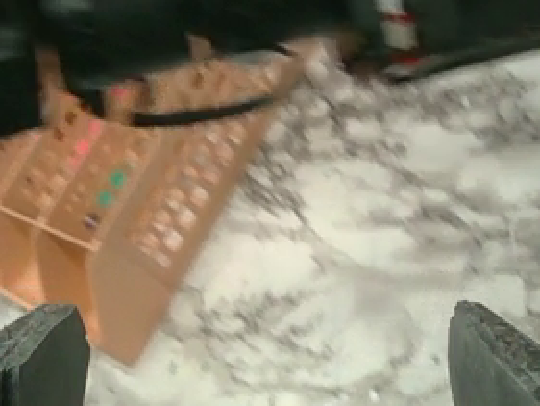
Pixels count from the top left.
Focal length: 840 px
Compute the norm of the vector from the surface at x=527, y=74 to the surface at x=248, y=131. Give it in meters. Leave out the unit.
0.231
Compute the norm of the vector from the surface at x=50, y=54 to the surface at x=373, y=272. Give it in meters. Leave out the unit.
0.327
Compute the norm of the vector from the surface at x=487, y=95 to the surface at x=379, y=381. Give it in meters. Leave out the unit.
0.219
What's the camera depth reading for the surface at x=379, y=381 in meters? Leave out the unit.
0.525
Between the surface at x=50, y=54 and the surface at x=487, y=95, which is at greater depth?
surface at x=487, y=95
